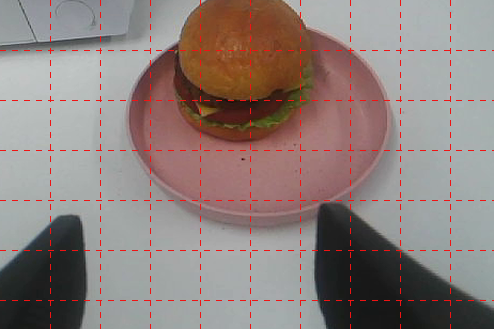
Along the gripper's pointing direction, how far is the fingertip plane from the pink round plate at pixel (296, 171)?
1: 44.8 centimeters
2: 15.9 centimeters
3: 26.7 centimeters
3
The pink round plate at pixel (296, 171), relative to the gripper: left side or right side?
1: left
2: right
2
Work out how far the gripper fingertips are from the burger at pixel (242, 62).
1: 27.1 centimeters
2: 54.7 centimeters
1
